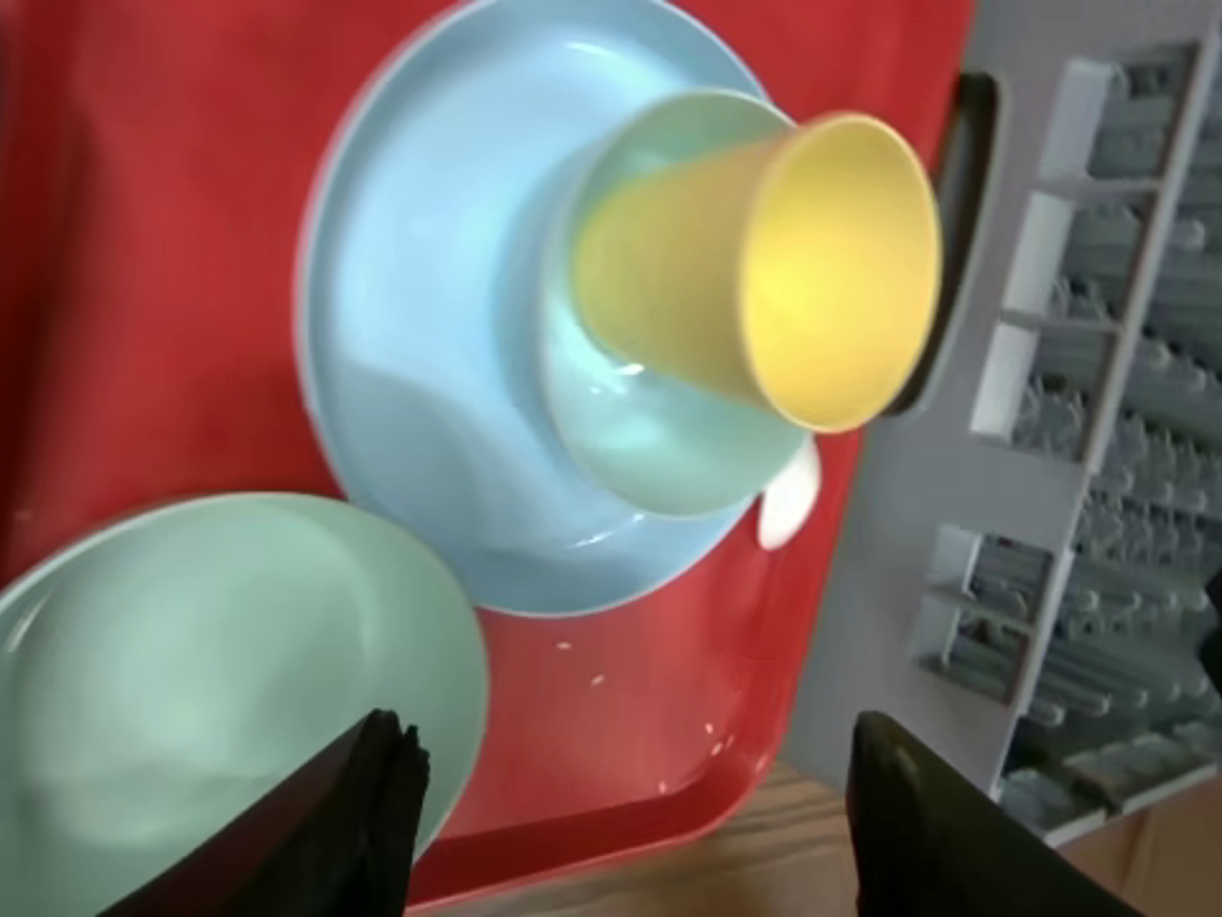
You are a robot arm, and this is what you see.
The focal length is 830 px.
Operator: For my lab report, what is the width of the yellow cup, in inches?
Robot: 3.6
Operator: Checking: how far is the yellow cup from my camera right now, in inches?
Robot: 10.1
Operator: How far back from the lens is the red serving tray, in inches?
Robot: 7.5
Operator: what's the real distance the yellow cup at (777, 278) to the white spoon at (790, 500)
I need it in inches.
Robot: 4.4
